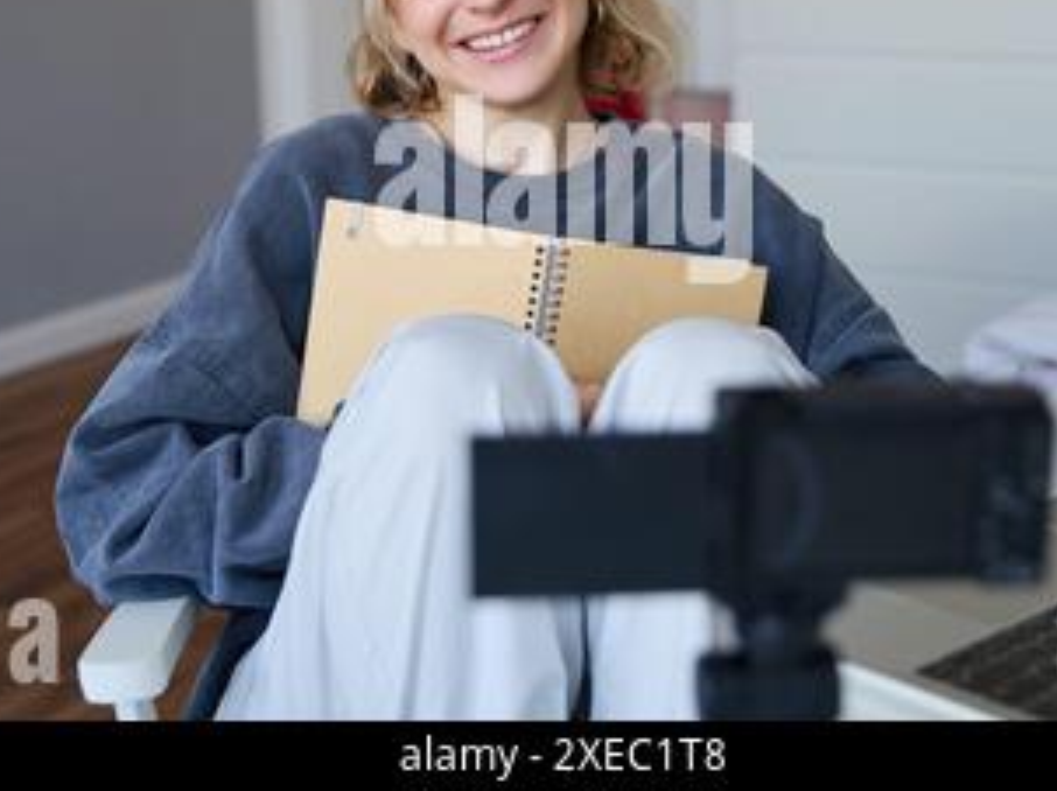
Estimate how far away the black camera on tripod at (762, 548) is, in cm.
48.1
